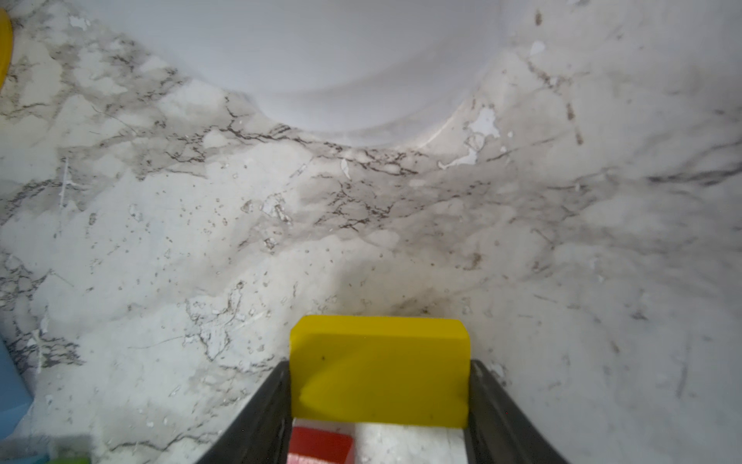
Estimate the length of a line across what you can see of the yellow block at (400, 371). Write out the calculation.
Physical span ~ 5.9 cm
Endpoints: (290, 367), (468, 374)
Apparent span = sqrt((468 - 290)**2 + (374 - 367)**2) = 178 px
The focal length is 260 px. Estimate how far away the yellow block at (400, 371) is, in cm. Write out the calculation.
Distance from the camera = focal length * physical span / apparent span = 260 * 5.9 / 178 = 8.6 cm
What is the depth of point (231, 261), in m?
0.129
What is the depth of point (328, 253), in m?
0.118
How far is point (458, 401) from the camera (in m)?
0.085
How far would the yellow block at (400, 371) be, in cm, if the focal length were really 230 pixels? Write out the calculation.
Distance from the camera = focal length * physical span / apparent span = 230 * 5.9 / 178 = 7.6 cm
